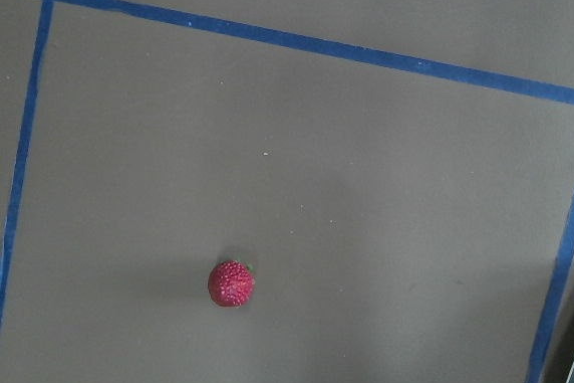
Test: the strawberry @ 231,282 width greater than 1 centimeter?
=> yep
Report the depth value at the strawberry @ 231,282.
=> 31.4 centimeters
